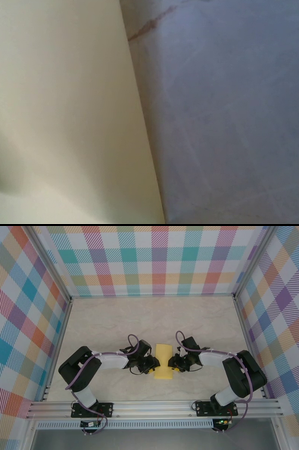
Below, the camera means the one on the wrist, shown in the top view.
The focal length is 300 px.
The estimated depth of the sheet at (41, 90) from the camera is 8.7 centimeters.
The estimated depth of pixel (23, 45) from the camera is 8.4 centimeters.
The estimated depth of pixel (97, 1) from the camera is 6.6 centimeters.
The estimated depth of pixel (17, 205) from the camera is 12.9 centimeters.
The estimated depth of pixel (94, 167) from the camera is 8.8 centimeters.
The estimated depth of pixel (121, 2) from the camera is 6.5 centimeters.
